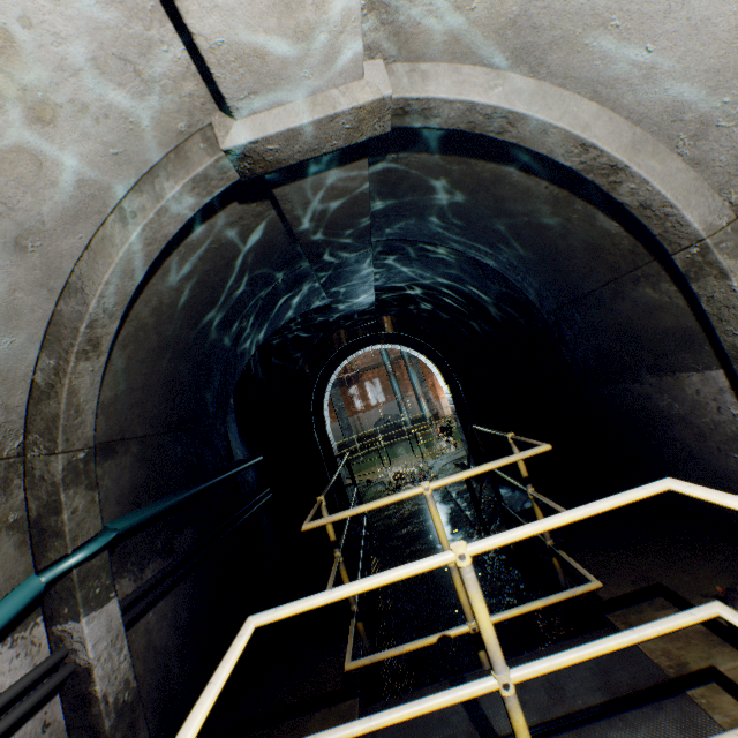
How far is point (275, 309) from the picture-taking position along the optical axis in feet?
17.5

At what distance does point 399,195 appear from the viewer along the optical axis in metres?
3.72

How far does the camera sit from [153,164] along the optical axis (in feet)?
7.36

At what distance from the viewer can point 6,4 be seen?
1.34 m

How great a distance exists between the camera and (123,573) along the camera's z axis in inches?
105

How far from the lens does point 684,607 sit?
240 cm

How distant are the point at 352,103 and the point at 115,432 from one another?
2.89 m

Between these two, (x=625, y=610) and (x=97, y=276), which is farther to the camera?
(x=625, y=610)

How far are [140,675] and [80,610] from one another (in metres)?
0.93

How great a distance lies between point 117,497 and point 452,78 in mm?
3688

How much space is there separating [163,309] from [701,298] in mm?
3937

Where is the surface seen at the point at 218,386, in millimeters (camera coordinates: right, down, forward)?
(-1900, 226, 4660)

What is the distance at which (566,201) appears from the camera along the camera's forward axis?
9.84 feet

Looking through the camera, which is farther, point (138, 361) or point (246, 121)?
point (138, 361)

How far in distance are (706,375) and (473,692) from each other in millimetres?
2788

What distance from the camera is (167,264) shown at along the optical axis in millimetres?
2922

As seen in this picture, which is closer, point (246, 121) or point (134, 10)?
point (134, 10)

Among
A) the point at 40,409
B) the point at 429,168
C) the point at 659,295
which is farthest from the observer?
the point at 429,168

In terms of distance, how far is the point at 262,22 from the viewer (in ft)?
5.67

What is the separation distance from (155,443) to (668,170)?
4.30 m

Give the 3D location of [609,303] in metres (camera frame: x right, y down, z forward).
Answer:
(2.24, -0.61, 3.44)

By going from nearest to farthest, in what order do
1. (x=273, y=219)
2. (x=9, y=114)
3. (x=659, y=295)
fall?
(x=9, y=114) < (x=659, y=295) < (x=273, y=219)

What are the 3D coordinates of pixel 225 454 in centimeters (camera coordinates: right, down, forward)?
(-185, 111, 476)
